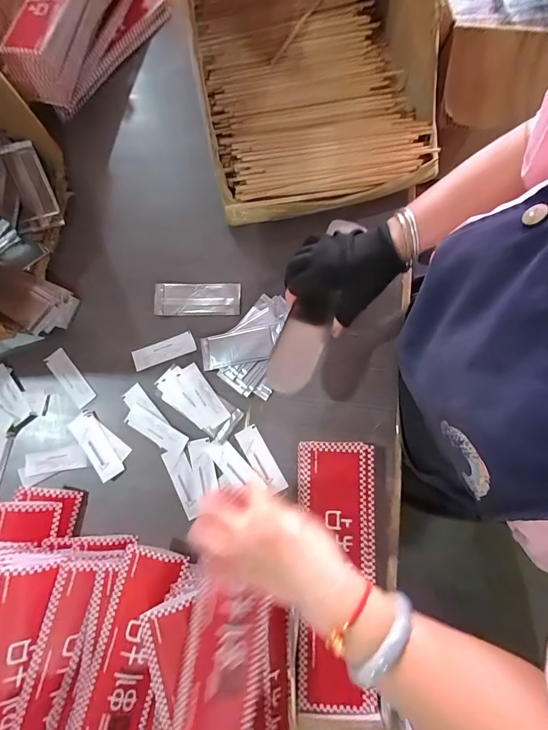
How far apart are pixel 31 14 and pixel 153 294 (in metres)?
0.457

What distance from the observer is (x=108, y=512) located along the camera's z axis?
45.5 centimetres

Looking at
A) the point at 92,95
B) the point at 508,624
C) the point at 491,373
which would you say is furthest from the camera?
the point at 508,624

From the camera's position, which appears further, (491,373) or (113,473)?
(113,473)

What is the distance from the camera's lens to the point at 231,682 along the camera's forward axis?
34.5 cm

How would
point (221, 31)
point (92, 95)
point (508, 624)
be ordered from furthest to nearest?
point (508, 624), point (92, 95), point (221, 31)

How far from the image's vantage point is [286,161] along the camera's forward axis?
1.550 feet

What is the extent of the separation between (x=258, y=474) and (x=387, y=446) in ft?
0.567

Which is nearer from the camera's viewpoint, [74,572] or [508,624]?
[74,572]

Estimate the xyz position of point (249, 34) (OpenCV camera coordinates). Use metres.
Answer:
(-0.036, -0.484, 0.507)

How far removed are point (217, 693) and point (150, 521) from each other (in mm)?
194

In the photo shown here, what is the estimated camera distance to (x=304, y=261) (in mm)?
394

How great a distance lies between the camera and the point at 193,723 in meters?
0.339

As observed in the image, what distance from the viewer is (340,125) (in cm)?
48.3

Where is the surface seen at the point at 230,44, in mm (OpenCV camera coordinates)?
(-63, -468, 506)

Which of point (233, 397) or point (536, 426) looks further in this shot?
point (233, 397)

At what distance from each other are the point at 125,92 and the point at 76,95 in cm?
8.4

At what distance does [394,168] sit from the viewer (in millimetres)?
470

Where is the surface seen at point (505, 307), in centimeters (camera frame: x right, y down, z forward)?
(16.5, -4.1, 24.6)

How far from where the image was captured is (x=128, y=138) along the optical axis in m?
0.571

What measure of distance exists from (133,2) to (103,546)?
85.2 cm

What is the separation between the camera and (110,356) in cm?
49.6

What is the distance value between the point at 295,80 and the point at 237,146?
0.473ft
